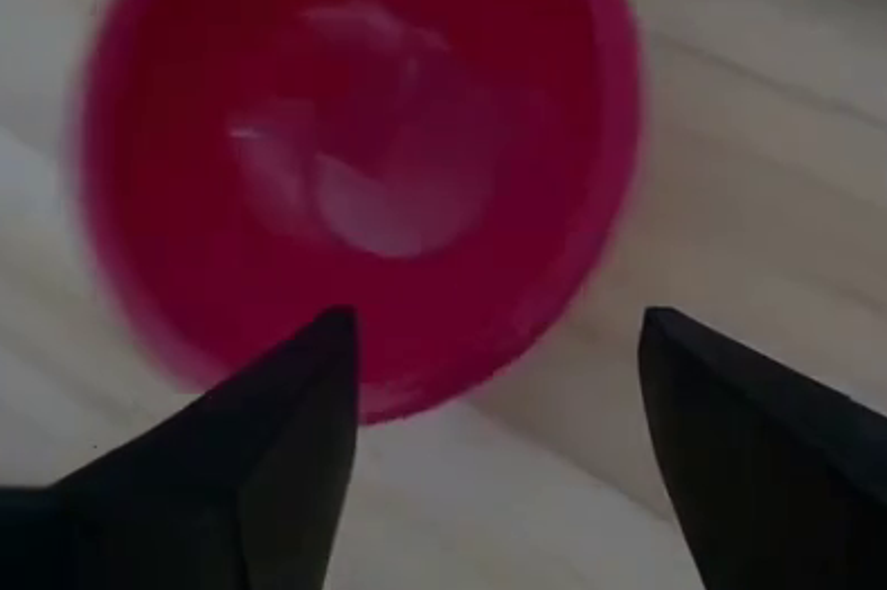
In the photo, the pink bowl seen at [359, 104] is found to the left of the gripper.
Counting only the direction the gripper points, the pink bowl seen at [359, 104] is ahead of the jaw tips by 3 inches.
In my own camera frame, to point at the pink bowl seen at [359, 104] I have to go up.
